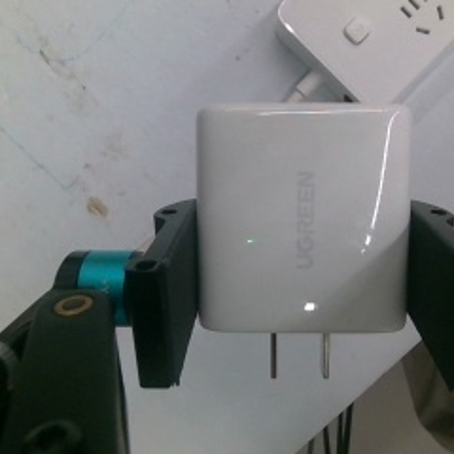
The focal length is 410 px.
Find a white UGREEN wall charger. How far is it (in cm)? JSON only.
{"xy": [303, 199], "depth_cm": 9.3}
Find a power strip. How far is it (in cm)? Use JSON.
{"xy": [373, 42], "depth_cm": 23.5}
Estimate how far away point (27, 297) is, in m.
0.289
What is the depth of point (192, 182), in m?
0.276
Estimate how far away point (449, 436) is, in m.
0.425
